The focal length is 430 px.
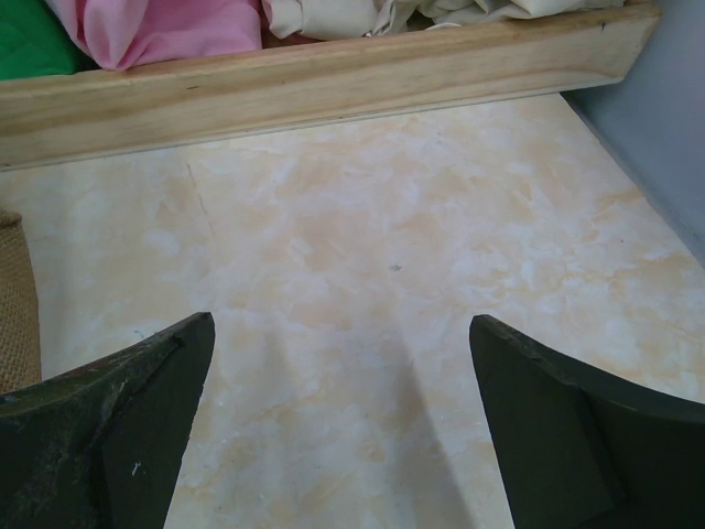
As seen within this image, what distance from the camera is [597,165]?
0.927 feet

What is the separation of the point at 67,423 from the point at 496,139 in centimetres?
29.0

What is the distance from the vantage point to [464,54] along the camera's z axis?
0.277 metres

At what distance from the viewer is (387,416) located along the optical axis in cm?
19.6

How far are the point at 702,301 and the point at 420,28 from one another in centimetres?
26.1

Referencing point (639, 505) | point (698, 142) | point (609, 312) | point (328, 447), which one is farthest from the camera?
point (698, 142)

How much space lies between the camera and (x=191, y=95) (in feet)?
0.850

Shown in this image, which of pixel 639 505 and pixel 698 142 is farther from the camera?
pixel 698 142

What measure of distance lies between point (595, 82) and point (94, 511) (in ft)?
1.245

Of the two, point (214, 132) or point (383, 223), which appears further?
point (214, 132)

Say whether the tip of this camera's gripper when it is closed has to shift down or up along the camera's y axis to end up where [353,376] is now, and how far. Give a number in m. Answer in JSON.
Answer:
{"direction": "down", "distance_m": 0.032}

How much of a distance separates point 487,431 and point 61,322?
8.53 inches

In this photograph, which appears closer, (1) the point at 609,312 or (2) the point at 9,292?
(2) the point at 9,292

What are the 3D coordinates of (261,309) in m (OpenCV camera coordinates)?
(-0.047, 0.021, 0.225)

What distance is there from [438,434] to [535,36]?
252mm

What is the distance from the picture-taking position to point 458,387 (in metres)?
0.204

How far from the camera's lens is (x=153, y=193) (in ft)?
0.872

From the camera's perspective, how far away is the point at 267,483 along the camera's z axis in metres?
0.181

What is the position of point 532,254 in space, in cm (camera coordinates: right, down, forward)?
(10.3, -0.8, 24.5)

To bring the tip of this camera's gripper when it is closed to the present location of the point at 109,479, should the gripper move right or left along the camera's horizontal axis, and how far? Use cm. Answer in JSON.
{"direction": "left", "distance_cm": 4.5}

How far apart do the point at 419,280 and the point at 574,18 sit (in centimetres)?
20.3

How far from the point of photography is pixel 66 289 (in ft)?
0.754

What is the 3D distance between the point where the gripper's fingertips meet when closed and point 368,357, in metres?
0.068

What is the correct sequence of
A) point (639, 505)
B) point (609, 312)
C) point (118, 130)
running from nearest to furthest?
point (639, 505)
point (609, 312)
point (118, 130)

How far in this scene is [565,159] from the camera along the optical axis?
0.937 ft

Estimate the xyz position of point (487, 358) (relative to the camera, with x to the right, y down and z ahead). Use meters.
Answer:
(0.041, 0.028, 0.132)

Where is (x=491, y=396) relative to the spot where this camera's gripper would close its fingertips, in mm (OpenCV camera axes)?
(45, 18, -20)
